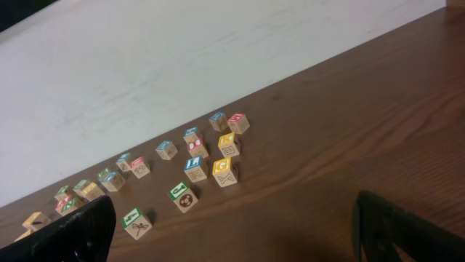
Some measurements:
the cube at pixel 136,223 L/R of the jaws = Left.
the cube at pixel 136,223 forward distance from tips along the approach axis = 18.7 cm.
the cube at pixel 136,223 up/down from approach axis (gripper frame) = Down 20.0 cm.
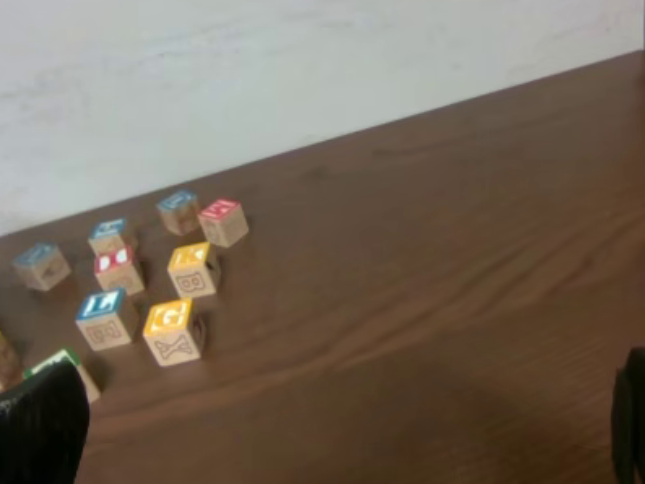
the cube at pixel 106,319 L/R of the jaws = Left.
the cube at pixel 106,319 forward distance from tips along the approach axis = 23.3 cm.
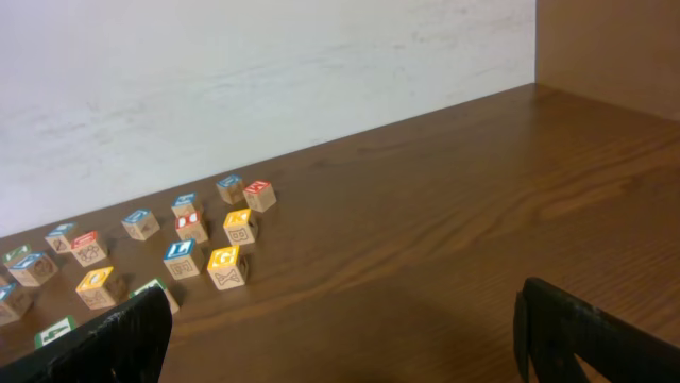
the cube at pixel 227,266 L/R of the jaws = Left.
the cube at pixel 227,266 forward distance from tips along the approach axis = 20.7 cm.
